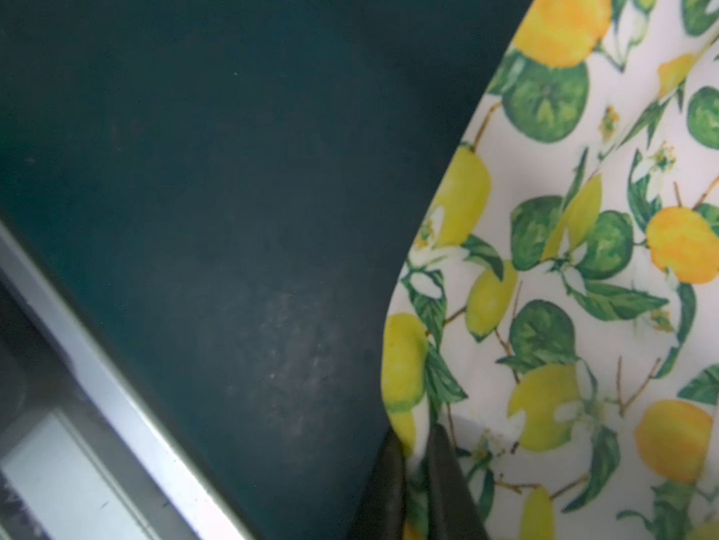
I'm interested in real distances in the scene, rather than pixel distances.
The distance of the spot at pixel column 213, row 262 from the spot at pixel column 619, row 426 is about 136 millimeters.
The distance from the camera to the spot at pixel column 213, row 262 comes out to 114 millimeters.
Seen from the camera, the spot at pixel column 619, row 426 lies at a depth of 95 millimeters.
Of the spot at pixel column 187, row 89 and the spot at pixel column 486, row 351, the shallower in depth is the spot at pixel column 486, row 351.
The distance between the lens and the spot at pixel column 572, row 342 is 97 millimeters.
